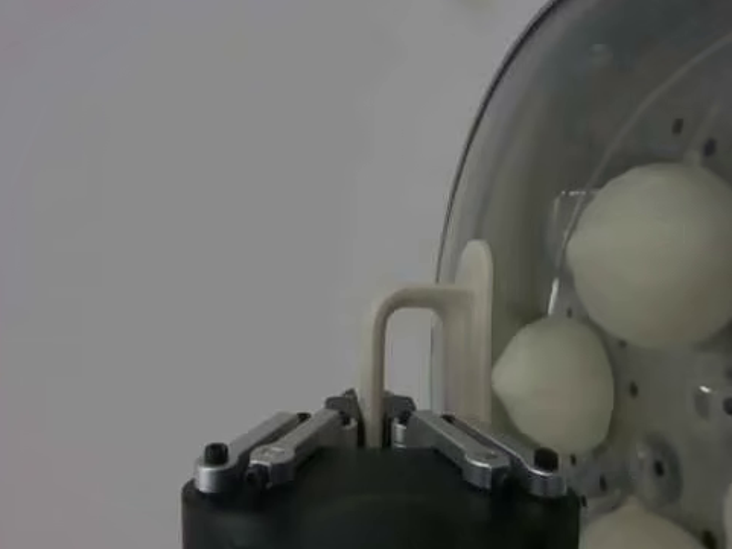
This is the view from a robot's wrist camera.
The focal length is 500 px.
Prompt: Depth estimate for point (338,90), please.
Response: 0.514 m

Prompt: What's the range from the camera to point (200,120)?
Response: 0.501 m

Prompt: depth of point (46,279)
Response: 0.484 m

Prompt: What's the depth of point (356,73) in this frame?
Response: 0.516 m

